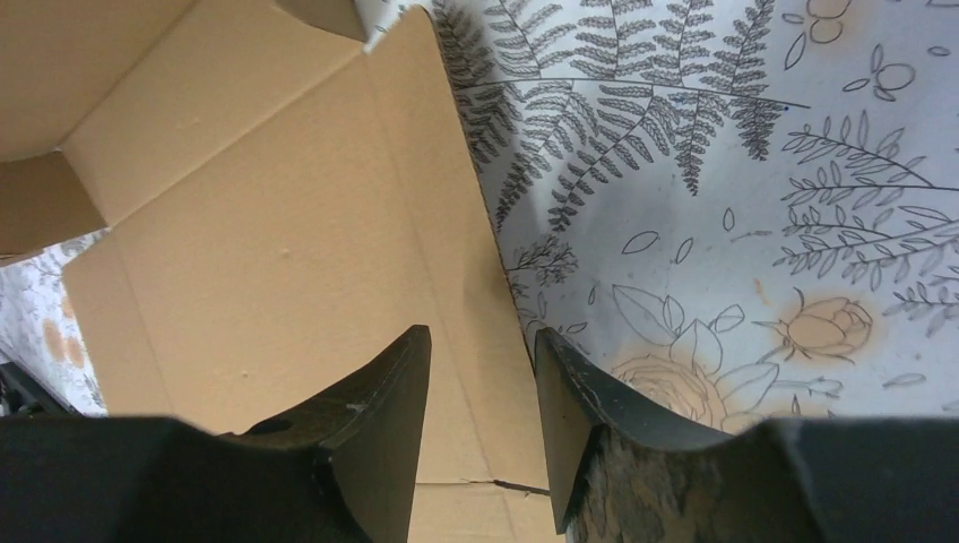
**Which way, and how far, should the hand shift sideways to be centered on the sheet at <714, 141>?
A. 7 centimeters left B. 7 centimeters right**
B. 7 centimeters right

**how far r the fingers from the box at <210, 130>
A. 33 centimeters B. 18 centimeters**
B. 18 centimeters

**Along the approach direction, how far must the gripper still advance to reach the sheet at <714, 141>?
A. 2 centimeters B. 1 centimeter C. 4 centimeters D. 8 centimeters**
C. 4 centimeters

